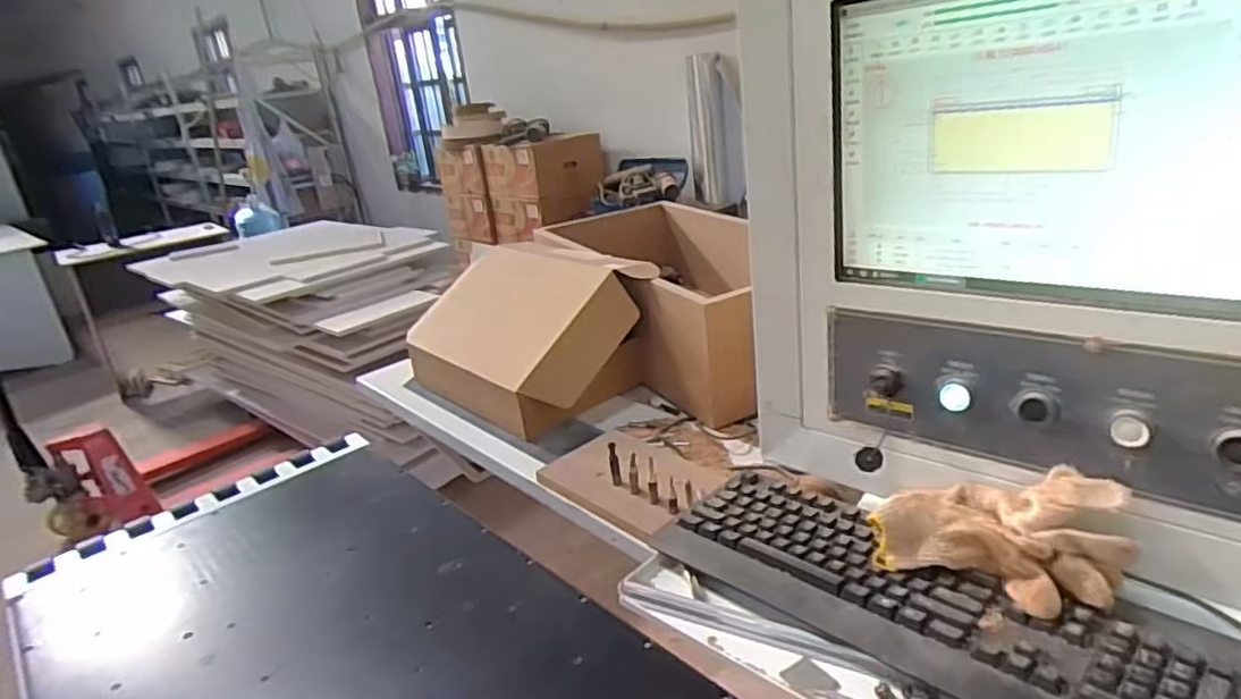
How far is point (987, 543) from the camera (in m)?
0.56
